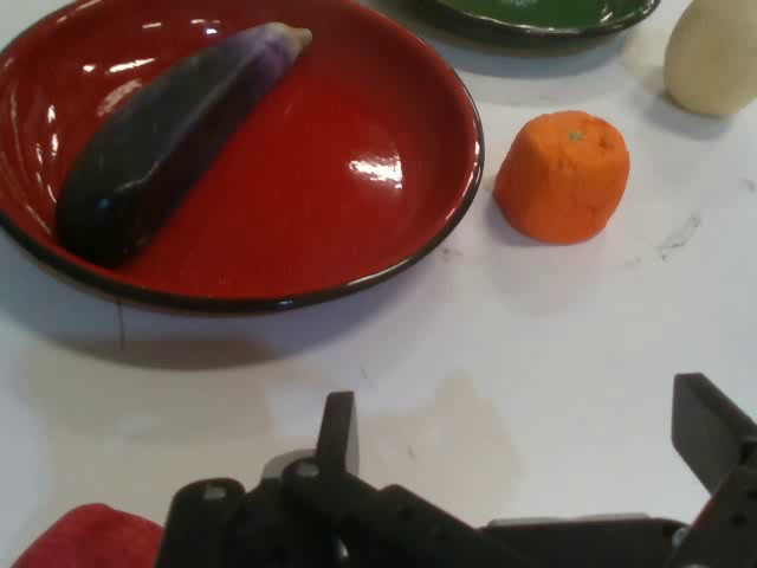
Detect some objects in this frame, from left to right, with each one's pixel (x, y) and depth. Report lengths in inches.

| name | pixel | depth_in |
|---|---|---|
| purple eggplant | [125, 184] | 12.2 |
| red bowl | [366, 156] | 15.5 |
| orange fruit | [563, 176] | 13.7 |
| pale yellow fruit | [711, 57] | 16.9 |

